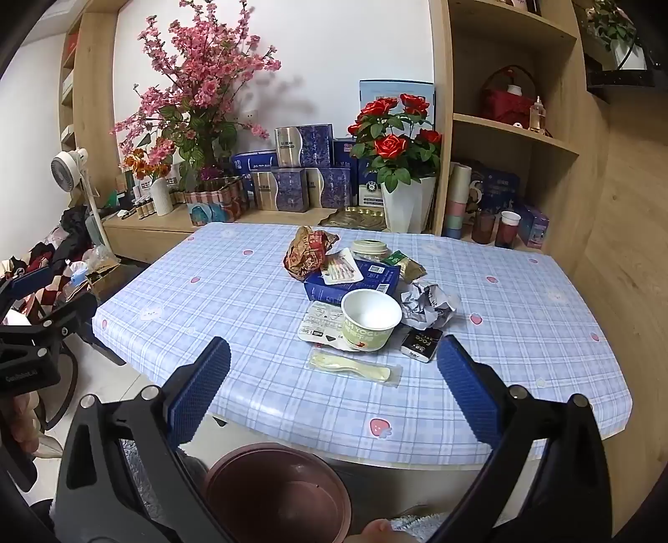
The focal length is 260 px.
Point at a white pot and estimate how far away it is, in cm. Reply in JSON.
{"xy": [406, 207], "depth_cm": 70.1}
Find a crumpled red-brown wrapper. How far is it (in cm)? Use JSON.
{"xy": [309, 251], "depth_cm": 49.0}
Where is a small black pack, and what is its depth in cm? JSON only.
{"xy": [423, 343], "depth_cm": 36.3}
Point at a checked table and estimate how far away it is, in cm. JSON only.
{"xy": [251, 376], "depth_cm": 33.9}
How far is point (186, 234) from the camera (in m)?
0.956
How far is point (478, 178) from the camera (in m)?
0.746
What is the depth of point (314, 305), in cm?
43.7
